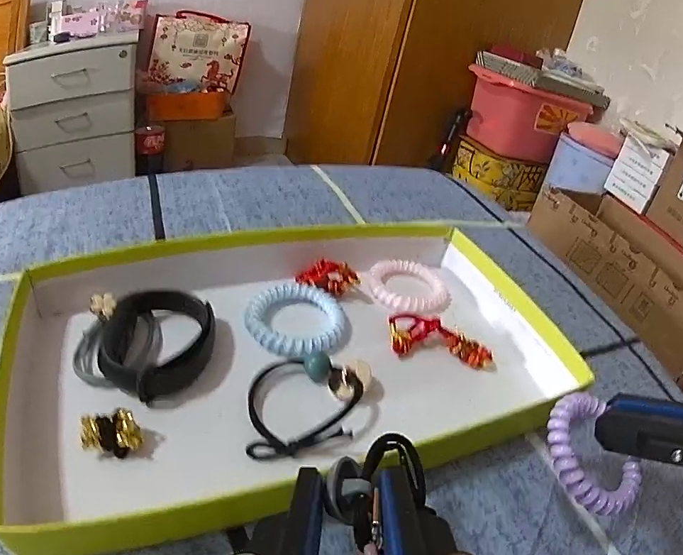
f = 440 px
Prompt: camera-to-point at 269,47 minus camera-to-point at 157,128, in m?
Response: By about 0.237 m.

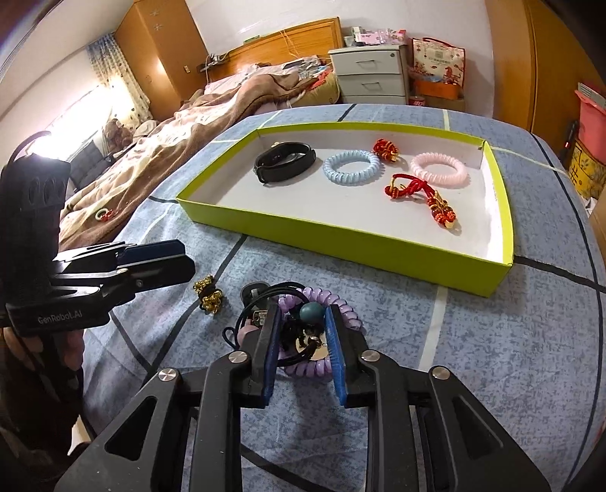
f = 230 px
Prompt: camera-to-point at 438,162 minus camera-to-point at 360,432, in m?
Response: By about 0.099 m.

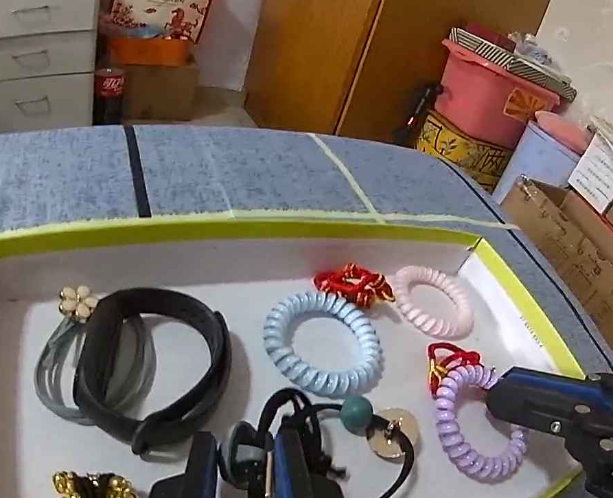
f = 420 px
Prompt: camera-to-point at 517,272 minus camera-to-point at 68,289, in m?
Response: By about 0.161 m.

